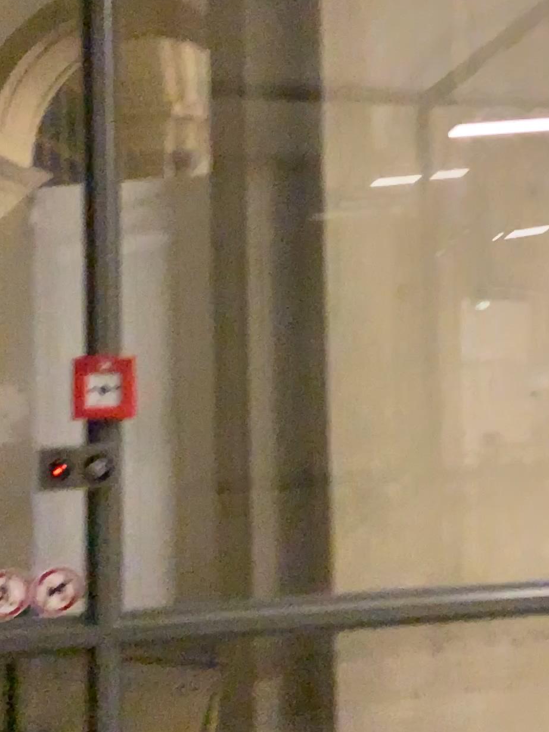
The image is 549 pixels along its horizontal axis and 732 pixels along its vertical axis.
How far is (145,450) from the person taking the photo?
209 cm

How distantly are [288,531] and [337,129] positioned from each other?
3.77 ft

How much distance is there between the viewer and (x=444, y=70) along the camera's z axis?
2727 millimetres

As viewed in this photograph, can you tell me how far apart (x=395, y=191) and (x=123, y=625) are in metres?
1.40

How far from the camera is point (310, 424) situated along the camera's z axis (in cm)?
267

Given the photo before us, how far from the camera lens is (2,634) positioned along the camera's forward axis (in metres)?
1.97

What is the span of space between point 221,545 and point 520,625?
88 centimetres

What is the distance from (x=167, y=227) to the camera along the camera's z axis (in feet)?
7.03

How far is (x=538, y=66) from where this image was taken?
2.81m

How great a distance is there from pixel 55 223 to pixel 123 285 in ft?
0.69

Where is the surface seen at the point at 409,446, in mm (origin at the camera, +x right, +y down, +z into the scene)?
(376, 224, 2672)

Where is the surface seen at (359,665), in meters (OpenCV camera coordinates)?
(0.23, 0.82, 2.63)

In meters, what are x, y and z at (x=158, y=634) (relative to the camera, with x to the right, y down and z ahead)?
(-0.25, 0.58, 2.08)

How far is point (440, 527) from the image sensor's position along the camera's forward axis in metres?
2.69

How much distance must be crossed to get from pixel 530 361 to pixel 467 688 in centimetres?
93

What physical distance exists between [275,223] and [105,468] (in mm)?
1056

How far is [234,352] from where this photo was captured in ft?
9.11

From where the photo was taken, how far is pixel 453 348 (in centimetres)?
271
